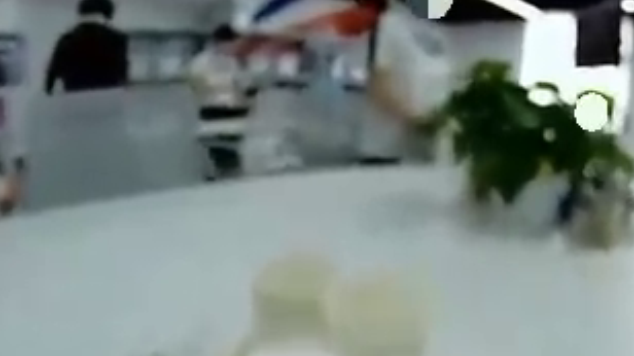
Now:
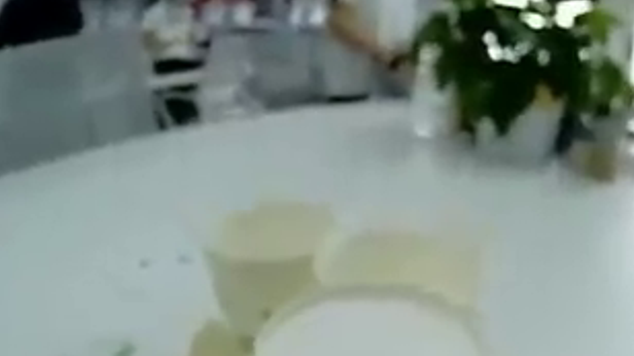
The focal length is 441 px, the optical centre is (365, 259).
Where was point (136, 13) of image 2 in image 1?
[184, 59]
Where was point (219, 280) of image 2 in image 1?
[256, 310]
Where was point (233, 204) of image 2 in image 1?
[270, 256]
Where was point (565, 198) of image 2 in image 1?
[563, 263]
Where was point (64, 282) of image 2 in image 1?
[128, 306]
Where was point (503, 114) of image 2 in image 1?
[510, 186]
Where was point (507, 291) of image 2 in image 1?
[484, 338]
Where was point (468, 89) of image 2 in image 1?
[481, 161]
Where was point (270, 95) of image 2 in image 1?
[309, 150]
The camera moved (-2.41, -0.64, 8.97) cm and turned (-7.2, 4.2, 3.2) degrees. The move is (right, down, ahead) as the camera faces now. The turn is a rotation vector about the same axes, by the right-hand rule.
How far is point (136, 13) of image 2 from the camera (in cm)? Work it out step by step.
In image 1: (184, 59)
Lens distortion: too large to triangulate
Depth by eye: about 368.3 cm
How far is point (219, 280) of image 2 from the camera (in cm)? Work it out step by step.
In image 1: (256, 310)
Lens distortion: too large to triangulate
Depth by eye: about 20.7 cm
